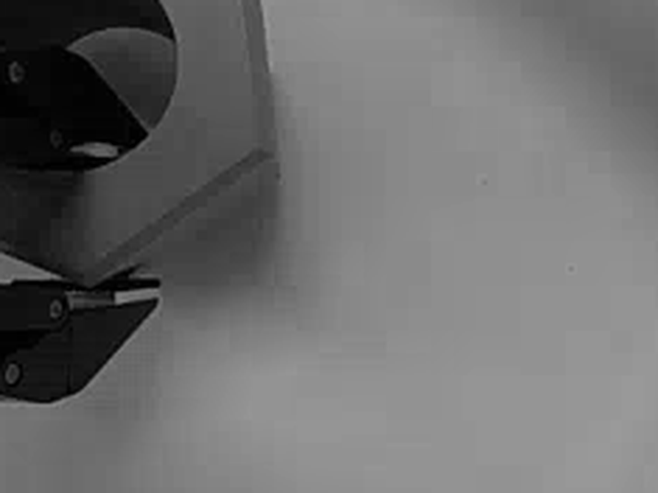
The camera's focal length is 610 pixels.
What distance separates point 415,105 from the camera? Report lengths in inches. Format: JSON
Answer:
{"answer_in": 9.0}
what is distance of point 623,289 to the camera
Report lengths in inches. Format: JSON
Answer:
{"answer_in": 9.2}
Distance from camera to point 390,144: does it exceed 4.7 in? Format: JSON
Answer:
{"answer": true}
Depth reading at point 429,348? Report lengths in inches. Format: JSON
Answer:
{"answer_in": 8.6}
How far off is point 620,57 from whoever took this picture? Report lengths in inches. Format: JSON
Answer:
{"answer_in": 9.6}
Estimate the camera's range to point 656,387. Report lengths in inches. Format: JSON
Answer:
{"answer_in": 9.0}
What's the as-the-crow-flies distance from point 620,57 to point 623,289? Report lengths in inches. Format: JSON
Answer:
{"answer_in": 3.9}
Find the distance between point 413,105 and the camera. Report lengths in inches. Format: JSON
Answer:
{"answer_in": 9.0}
